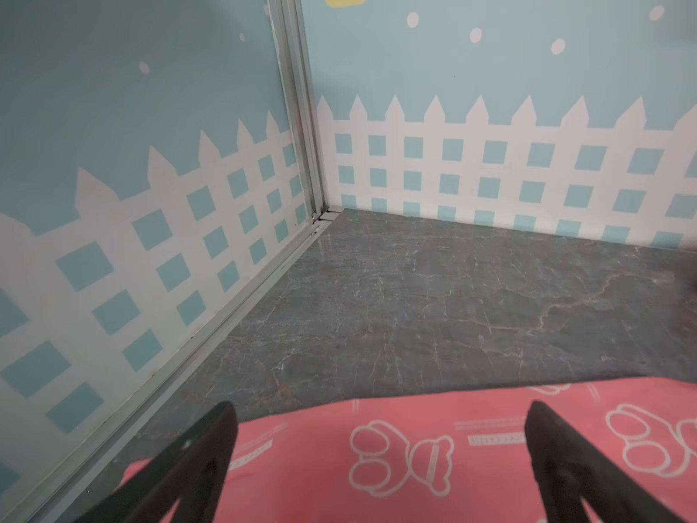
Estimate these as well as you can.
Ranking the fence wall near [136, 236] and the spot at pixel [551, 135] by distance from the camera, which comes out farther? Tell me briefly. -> the spot at pixel [551, 135]
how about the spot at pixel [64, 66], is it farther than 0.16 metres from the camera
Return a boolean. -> true
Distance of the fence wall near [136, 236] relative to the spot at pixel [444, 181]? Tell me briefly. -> Somewhere around 0.399 metres.
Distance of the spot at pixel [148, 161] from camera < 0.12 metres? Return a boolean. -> false
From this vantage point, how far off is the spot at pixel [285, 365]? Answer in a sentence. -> It's roughly 0.264 metres from the lens.
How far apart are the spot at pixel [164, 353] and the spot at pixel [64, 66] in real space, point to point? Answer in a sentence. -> The distance is about 0.251 metres.
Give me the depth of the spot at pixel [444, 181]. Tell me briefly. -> Roughly 0.453 metres.
